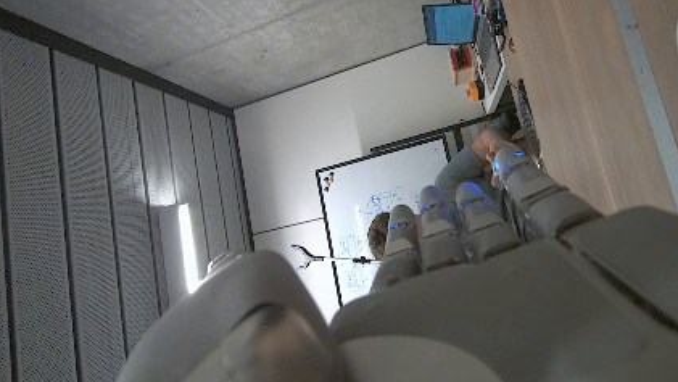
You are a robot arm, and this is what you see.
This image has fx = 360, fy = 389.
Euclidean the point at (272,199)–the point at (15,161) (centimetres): 153
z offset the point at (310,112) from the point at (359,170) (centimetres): 45
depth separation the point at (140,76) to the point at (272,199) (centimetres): 61
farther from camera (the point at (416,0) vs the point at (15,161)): point at (416,0)
